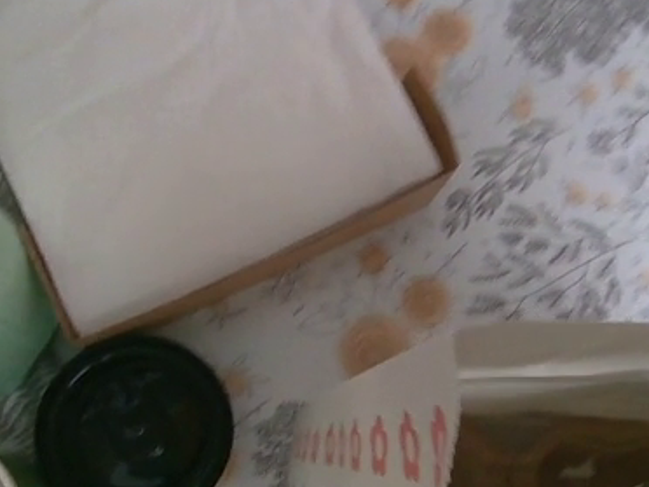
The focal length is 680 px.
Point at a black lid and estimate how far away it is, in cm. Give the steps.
Location: (133, 425)
Opposite edges: (51, 385), (221, 475)
Span in the image = sqrt((221 - 51)^2 + (475 - 385)^2) = 192 px
Real span ≈ 8.9 cm
Depth = focal length * real span / span in the image = 680 * 8.9 / 192 = 31.5 cm
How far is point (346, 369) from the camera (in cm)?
37.4
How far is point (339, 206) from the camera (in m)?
0.342
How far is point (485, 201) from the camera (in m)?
0.409
